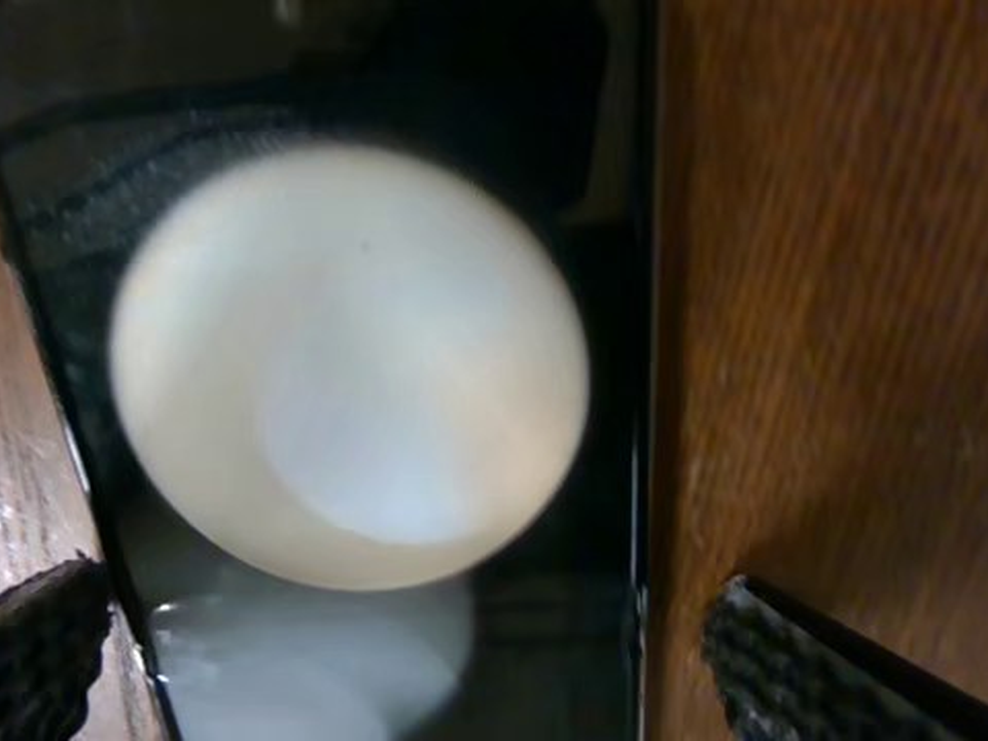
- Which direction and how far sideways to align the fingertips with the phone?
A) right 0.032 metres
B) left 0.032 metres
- B
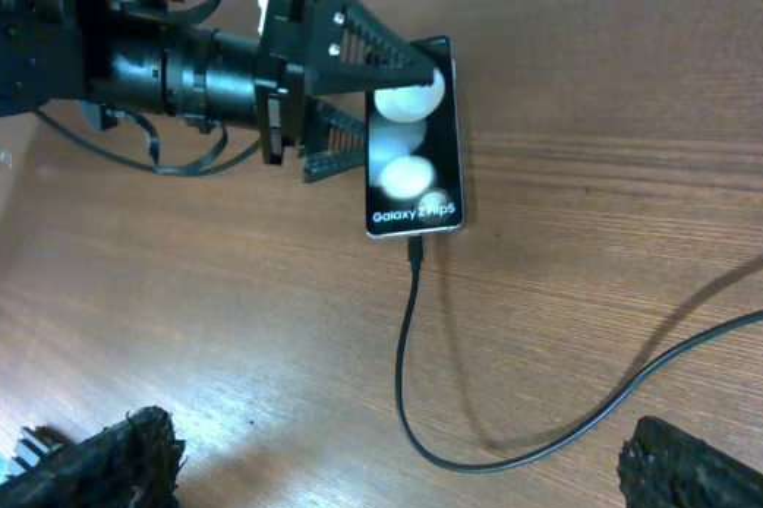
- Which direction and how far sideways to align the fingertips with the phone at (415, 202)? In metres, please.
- right 0.005 metres
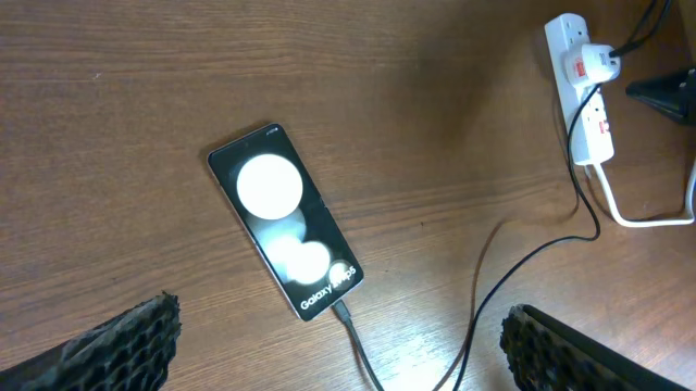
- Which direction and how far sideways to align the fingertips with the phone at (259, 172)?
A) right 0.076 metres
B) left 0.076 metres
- B
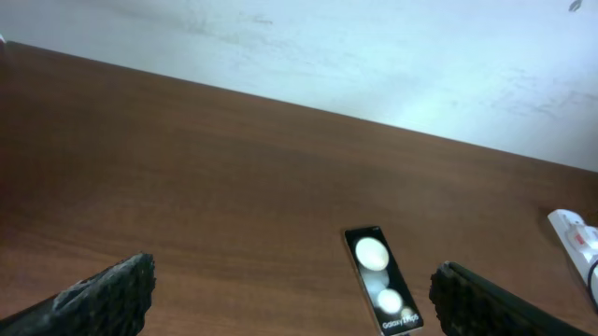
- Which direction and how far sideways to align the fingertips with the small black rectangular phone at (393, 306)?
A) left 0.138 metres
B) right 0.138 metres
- B
